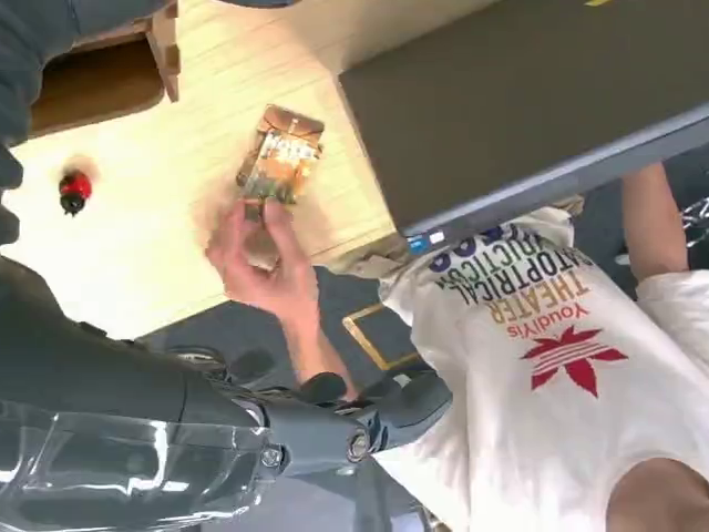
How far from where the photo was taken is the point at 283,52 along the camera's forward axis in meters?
0.36

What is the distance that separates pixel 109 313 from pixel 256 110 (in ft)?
0.98

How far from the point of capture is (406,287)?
826 mm

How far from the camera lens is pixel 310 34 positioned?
351mm

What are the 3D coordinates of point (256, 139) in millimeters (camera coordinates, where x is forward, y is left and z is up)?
(408, 84, 108)

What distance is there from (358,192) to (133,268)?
24.4 cm

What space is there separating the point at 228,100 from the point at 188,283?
224 mm

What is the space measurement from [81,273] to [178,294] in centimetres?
10.1

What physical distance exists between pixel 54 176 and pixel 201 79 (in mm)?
151

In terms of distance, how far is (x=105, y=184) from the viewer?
405 mm

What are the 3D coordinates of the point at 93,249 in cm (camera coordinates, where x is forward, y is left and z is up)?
(45.4, 25.3, 1.5)

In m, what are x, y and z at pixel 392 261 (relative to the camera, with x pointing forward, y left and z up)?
(0.817, -0.064, 0.008)

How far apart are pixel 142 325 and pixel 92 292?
78mm

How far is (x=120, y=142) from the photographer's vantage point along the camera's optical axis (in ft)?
1.25

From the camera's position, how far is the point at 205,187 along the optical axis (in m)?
0.43

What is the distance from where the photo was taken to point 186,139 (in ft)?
1.29

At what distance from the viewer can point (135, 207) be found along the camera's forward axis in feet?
1.41

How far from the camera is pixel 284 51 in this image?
0.36 metres
